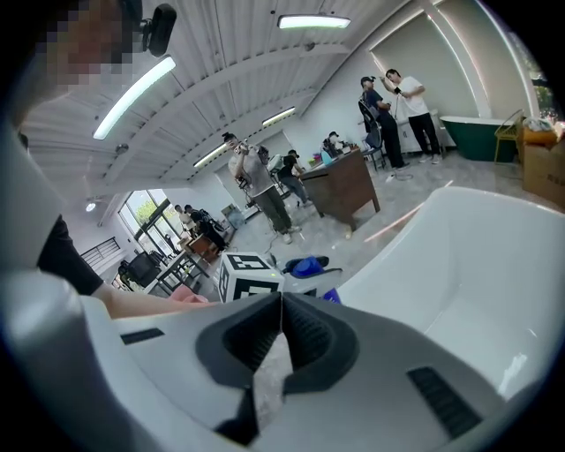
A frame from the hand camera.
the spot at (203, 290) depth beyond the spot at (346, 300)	5.7 feet.
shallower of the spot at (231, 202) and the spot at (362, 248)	The spot at (362, 248).
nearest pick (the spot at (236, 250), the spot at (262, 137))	The spot at (236, 250).
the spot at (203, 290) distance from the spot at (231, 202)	10.5 feet.
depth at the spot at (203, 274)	8.1 feet.
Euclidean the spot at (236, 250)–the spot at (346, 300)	9.9 feet.
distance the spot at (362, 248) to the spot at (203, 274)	9.4 feet.
